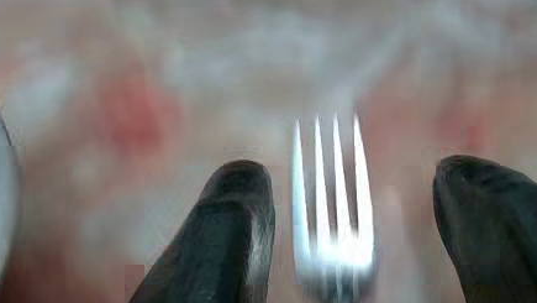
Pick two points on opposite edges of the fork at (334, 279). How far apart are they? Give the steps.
True size ≈ 1.9 cm
Endpoints: (299, 281), (372, 278)
Apparent size = √((372 - 299)² + (281 - 278)²) = 73 px
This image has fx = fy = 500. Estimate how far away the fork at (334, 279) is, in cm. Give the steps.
Distance from the camera = focal length · true size / apparent size = 500 · 1.9 / 73 = 13.0 cm
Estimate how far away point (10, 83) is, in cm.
21.5
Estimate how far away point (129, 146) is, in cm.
18.0
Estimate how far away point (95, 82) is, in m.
0.21
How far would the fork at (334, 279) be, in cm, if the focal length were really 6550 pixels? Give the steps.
Distance from the camera = focal length · true size / apparent size = 6550 · 1.9 / 73 = 170.5 cm
